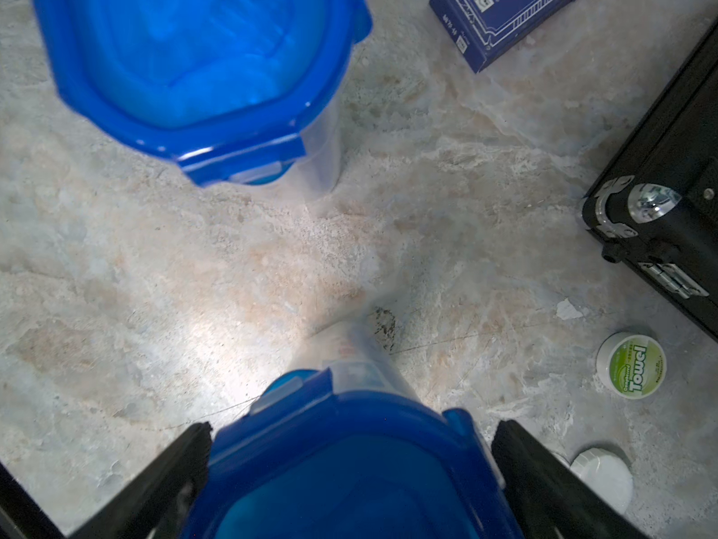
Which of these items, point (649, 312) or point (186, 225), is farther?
point (649, 312)

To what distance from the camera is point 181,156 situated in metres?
0.077

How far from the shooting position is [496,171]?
0.229 m

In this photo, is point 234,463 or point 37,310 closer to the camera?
point 234,463

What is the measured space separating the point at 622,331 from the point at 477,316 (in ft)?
0.373

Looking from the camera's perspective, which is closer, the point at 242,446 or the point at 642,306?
the point at 242,446

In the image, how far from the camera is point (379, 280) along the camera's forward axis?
22.8cm

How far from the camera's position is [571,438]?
24.2cm

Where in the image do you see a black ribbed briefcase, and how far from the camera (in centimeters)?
(702, 187), 16.8 centimeters

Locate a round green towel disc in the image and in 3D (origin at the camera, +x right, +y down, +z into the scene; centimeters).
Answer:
(630, 364), at (20.2, 6.6, 23.4)

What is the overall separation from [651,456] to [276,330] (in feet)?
1.010

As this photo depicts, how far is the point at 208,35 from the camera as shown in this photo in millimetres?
82

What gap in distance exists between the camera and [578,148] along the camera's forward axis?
0.231 metres

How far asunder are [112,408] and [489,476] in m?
0.265

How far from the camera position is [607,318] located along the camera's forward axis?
0.240 m

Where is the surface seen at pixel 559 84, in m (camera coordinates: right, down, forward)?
(0.148, -0.128, 0.229)

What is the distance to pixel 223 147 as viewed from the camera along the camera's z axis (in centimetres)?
7.8

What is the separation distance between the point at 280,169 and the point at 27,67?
0.272 m

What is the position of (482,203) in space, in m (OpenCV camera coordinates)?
(0.092, -0.046, 0.229)
